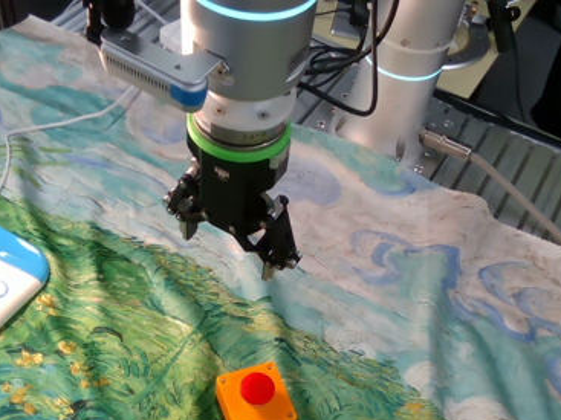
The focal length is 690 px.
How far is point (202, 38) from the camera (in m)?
0.484
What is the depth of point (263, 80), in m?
0.502
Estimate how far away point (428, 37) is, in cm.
96.1
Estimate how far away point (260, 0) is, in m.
0.448
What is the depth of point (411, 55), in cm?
98.4
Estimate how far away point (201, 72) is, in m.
0.508
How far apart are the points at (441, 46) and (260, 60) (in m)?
0.579
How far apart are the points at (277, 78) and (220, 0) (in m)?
0.075
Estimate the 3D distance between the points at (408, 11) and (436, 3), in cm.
3.7
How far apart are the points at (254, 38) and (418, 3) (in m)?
0.531
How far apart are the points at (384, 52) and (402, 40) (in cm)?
3.7
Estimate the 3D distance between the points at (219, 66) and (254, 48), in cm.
3.0
